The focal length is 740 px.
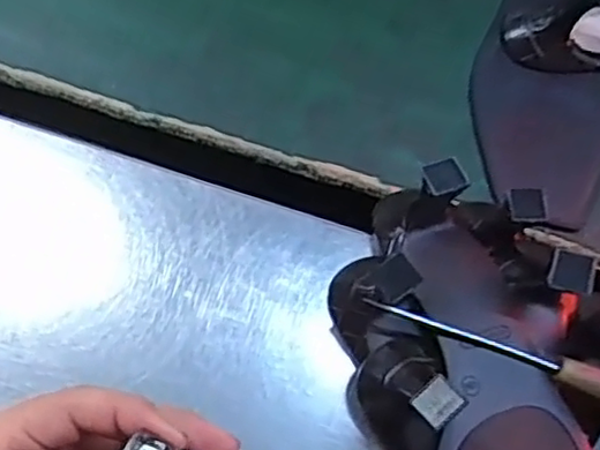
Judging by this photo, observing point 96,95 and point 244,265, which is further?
point 96,95

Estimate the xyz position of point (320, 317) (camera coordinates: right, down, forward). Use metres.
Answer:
(0.010, 0.052, 0.410)

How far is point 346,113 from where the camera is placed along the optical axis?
1.568 ft

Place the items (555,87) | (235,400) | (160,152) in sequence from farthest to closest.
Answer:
(555,87) → (160,152) → (235,400)

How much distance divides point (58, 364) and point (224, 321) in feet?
0.309

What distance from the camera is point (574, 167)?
0.480m

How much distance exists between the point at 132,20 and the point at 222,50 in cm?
6.1

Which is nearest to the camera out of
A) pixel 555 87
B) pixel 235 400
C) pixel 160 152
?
pixel 235 400

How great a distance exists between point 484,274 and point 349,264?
0.072 metres

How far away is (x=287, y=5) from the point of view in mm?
496

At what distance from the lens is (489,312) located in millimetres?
396

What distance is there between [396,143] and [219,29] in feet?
0.436

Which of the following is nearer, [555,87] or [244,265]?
[244,265]

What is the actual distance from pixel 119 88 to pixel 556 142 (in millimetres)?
271

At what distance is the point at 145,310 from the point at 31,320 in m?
0.063

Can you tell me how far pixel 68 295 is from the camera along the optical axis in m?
0.397

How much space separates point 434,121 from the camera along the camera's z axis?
1.568ft

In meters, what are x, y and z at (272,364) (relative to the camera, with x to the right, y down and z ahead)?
(-0.015, 0.076, 0.399)

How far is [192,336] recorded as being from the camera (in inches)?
15.65

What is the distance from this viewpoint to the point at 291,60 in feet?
1.599

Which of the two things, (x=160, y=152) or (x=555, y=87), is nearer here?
(x=160, y=152)

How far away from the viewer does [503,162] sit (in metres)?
0.477

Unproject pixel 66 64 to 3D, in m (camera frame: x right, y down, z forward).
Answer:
(-0.149, -0.101, 0.472)
